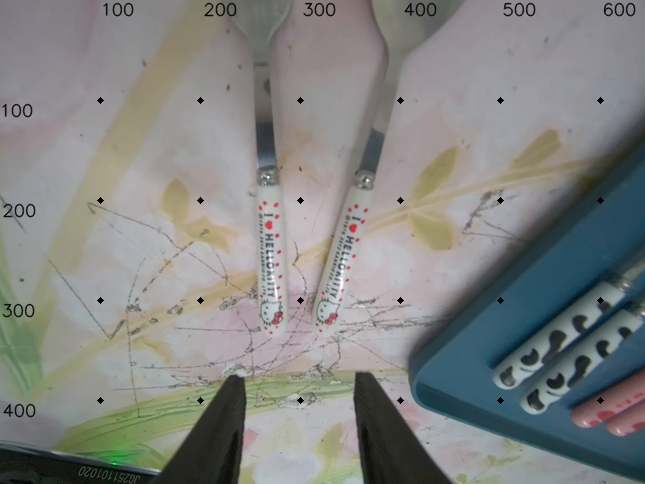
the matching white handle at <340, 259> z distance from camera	0.126 m
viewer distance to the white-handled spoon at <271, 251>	0.119 m
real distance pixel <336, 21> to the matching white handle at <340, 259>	0.085 m
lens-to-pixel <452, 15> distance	0.096 m
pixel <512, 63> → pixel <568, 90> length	0.028 m
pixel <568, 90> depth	0.115 m
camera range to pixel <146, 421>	0.185 m
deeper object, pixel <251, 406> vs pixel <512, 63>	Pixel <251, 406>
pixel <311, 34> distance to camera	0.092 m
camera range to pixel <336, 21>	0.092 m
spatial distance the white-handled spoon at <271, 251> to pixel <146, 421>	0.168 m
